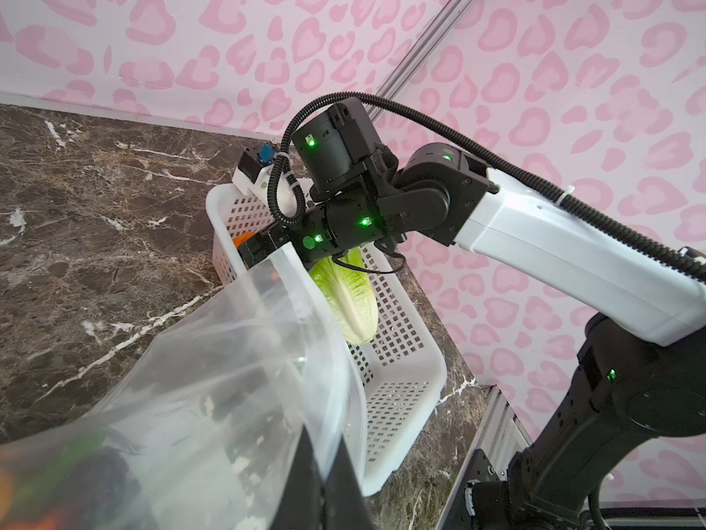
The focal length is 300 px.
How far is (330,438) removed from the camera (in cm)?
8.1

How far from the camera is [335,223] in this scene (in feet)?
0.952

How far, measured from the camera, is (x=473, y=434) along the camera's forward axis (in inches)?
24.56

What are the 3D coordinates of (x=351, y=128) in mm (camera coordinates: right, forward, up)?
(-3, 252, 107)

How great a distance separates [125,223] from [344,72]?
1.766ft

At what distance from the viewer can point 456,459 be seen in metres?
0.555

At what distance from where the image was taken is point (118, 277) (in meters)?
0.310

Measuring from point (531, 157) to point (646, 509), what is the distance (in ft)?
2.329

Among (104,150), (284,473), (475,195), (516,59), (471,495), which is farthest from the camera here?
(516,59)

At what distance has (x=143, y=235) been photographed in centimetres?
35.1

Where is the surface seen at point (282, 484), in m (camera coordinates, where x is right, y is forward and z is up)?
(-0.044, 0.176, -0.124)

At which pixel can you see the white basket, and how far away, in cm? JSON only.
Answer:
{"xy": [407, 399], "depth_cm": 42.6}

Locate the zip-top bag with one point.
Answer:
(205, 367)

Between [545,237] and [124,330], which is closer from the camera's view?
[545,237]

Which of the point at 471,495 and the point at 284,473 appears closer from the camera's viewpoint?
the point at 284,473

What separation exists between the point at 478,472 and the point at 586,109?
66.0 cm

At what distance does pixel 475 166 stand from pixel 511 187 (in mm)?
33

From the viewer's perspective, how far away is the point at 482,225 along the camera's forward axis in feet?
0.808

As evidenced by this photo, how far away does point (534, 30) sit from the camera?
0.626 metres
